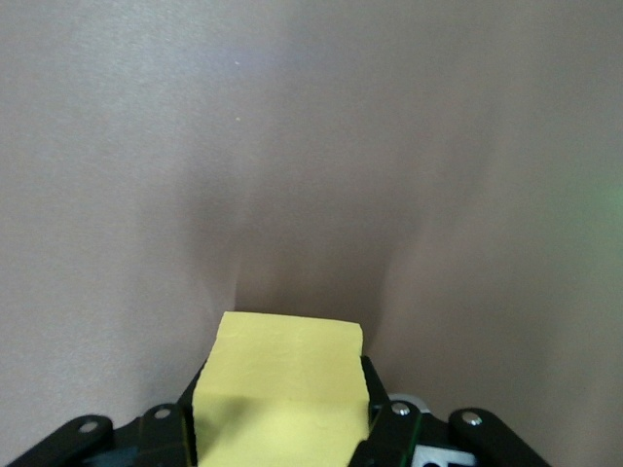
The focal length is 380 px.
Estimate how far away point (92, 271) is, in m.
0.165
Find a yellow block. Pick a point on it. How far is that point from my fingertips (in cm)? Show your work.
Where the fingertips would meet: pixel (288, 372), depth ~ 16.4 cm
Yellow block: pixel (279, 398), depth ~ 11.4 cm
Forward = object depth - fingertip depth = 11.4 - 16.4 = -5.0 cm
Right of the fingertips ~ 0.1 cm
Down from the fingertips ~ -1.0 cm
Distance = sqrt(forward**2 + right**2 + down**2) = sqrt((-5.0)**2 + 0.1**2 + (-1.0)**2) = 5.1 cm
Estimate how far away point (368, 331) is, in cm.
20.1
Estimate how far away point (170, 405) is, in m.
0.118
